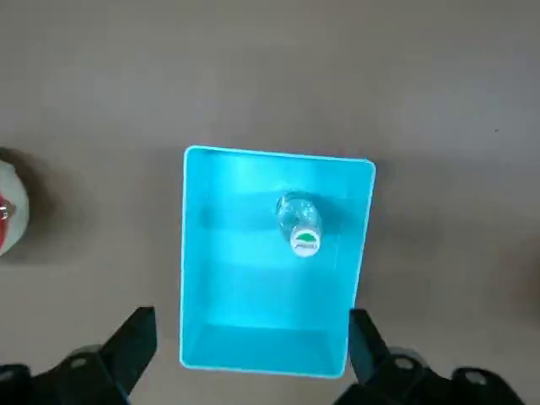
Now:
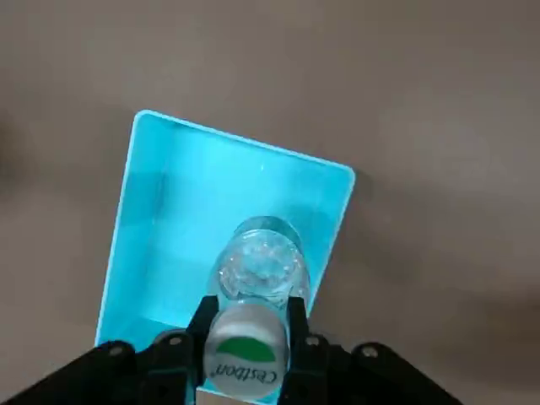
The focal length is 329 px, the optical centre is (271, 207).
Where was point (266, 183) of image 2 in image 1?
[298, 186]
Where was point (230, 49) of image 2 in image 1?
[248, 77]
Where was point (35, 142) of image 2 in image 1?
[96, 188]
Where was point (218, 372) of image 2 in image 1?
moved
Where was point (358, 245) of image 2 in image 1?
[388, 225]
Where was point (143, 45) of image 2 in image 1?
[174, 88]
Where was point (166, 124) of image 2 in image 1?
[205, 152]
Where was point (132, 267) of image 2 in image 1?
[197, 279]
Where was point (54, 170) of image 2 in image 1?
[116, 209]
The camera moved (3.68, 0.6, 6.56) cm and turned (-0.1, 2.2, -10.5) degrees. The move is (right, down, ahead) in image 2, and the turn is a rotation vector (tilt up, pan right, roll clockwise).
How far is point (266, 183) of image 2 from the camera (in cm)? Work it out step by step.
Same point in image 1: (298, 186)
Lens distortion: small
With the camera's turn undone = (298, 186) rotated by (0.1, -2.2, 10.5) degrees = (289, 190)
Parallax in x = 289 - 266 = 23 px
Pixels from centre = 289 - 271 = 18 px
Depth = (focal length · move right - pixels from centre · move ahead) / parallax = (329 · 3.68 - 18 · 6.56) / 23 = (1210.72 - 118.08) / 23 = 1092.64 / 23 = 47.5 cm
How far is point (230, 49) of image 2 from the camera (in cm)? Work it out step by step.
Same point in image 1: (248, 77)
Lens distortion: small
With the camera's turn undone = (248, 77) rotated by (0.1, -2.2, 10.5) degrees = (260, 73)
Parallax in x = 260 - 230 = 30 px
Pixels from centre = 260 - 271 = -11 px
Depth = (focal length · move right - pixels from centre · move ahead) / parallax = (329 · 3.68 - (-11) · 6.56) / 30 = (1210.72 - (-72.16)) / 30 = 1282.88 / 30 = 42.8 cm
